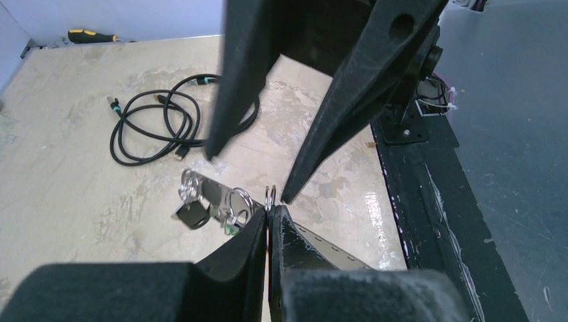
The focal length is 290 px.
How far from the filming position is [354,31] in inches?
5.35

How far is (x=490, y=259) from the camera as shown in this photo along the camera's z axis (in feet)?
1.142

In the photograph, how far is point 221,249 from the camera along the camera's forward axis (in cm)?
9.1

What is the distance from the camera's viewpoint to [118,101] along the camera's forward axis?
512 mm

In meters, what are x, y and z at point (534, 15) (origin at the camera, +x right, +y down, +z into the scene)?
(0.526, -0.317, 0.610)

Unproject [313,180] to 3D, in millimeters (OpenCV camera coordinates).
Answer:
(37, 26, 428)

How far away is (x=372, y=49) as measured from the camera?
0.103 meters

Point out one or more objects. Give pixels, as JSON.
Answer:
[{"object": "black tag", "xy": [192, 215]}, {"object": "small split ring", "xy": [270, 195]}]

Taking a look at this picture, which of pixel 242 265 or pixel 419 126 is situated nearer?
pixel 242 265

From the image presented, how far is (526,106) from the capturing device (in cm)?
47.5

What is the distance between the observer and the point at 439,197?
1.304 feet

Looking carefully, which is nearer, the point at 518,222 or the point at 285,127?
the point at 518,222

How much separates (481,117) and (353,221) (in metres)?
0.286

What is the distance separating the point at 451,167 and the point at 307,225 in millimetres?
229

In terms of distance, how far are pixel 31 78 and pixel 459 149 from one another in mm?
827

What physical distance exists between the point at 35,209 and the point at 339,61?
50.3cm

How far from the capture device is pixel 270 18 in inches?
4.70

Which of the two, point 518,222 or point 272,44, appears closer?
point 272,44
